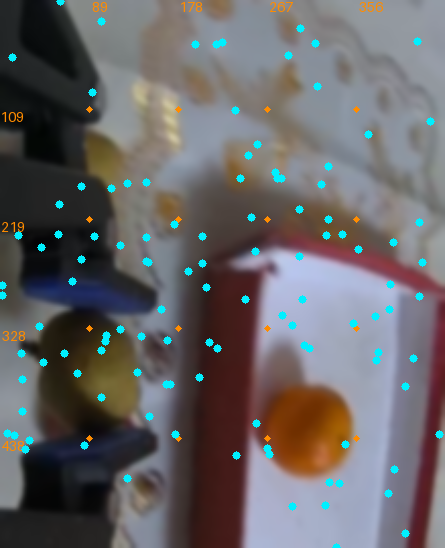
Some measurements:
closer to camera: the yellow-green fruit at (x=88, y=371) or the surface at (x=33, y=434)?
The yellow-green fruit at (x=88, y=371)
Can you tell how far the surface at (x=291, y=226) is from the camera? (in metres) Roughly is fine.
About 0.30 meters
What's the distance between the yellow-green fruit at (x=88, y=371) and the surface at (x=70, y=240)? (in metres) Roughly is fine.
About 0.04 meters
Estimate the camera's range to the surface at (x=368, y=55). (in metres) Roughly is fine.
About 0.36 meters
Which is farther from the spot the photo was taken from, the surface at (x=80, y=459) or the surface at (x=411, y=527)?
The surface at (x=411, y=527)
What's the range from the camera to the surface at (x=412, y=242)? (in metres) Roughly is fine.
About 0.41 meters
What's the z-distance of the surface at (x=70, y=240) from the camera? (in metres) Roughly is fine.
About 0.10 meters
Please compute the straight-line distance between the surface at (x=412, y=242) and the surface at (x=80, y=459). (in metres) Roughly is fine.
About 0.34 meters
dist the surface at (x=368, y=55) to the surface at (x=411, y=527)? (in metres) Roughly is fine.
About 0.31 meters
